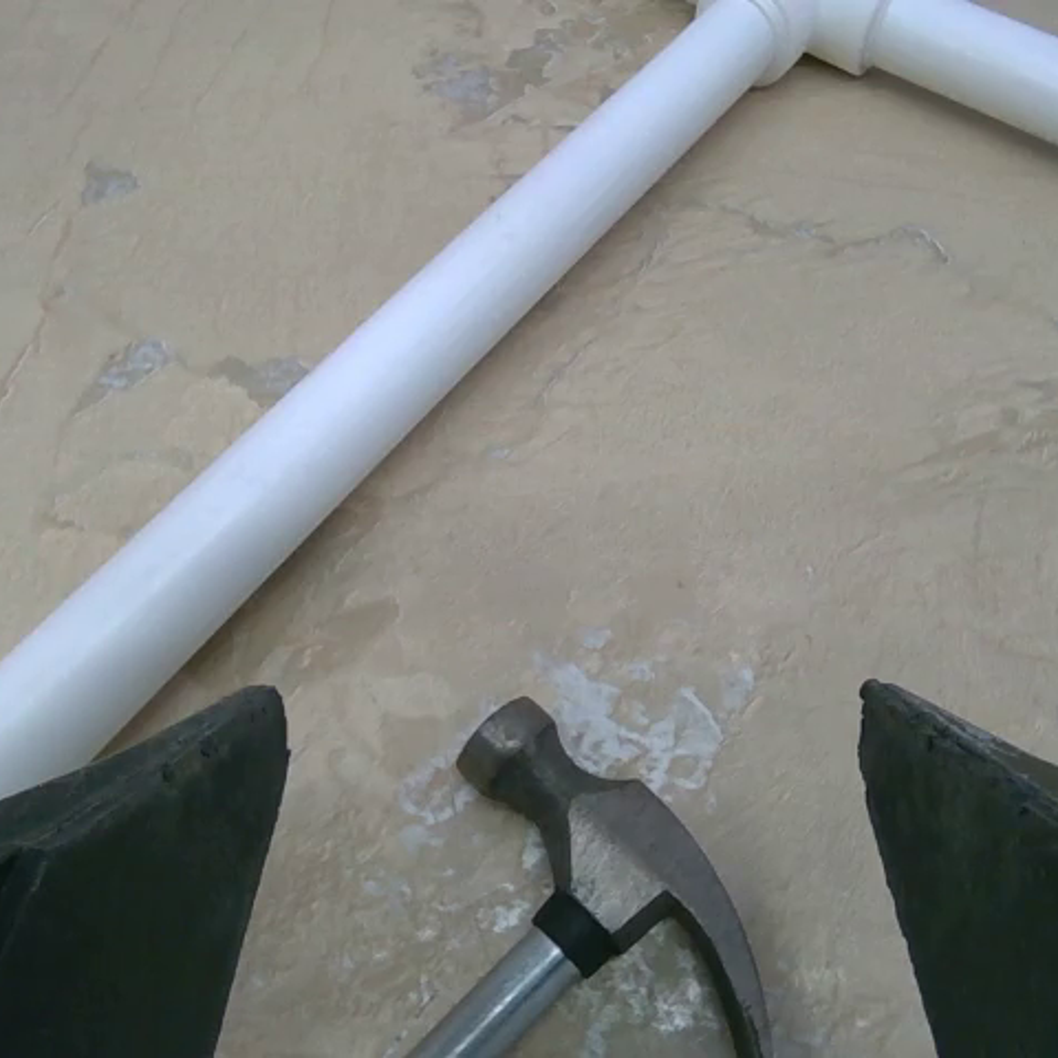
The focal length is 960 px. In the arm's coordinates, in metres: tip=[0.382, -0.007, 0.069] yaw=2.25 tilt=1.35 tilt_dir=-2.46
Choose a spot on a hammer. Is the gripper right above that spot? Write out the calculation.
Hammer: pixel (633, 876)
Spot straight below the gripper: (574, 780)
Gap right in the picture ≈ 0.011 m
Gap up in the picture ≈ -0.018 m
Picture right, in the arm's axes = (cos(yaw), sin(yaw)) = (cos(2.25), sin(2.25)) = (-0.628, 0.778)
Picture up, in the arm's axes = (-sin(yaw), cos(yaw)) = (-0.778, -0.628)
Move = gap right × picture right + gap up × picture up = 0.011 × (-0.628, 0.778) + (-0.018) × (-0.778, -0.628) = (0.007, 0.020) m
Target = tip + move = (0.382, -0.007) + (0.007, 0.020) = (0.389, 0.013) m
Distance to move = √(0.007² + 0.020²) = 0.021 m
Lined up (within 0.02 m)? 0.021 ≥ 0.02, so no
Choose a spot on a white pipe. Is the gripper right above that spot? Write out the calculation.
White pipe: pixel (38, 717)
Spot straight below the gripper: (574, 780)
Gap right in the picture ≈ -0.097 m
Gap up in the picture ≈ 0.007 m
Picture right, in the arm's axes = (cos(yaw), sin(yaw)) = (cos(2.25), sin(2.25)) = (-0.628, 0.778)
Picture up, in the arm's axes = (-sin(yaw), cos(yaw)) = (-0.778, -0.628)
Move = gap right × picture right + gap up × picture up = -0.097 × (-0.628, 0.778) + 0.007 × (-0.778, -0.628) = (0.055, -0.080) m
Target = tip + move = (0.382, -0.007) + (0.055, -0.080) = (0.437, -0.087) m
Distance to move = √(0.055² + (-0.080)²) = 0.097 m
Lined up (within 0.02 m)? 0.097 ≥ 0.02, so no
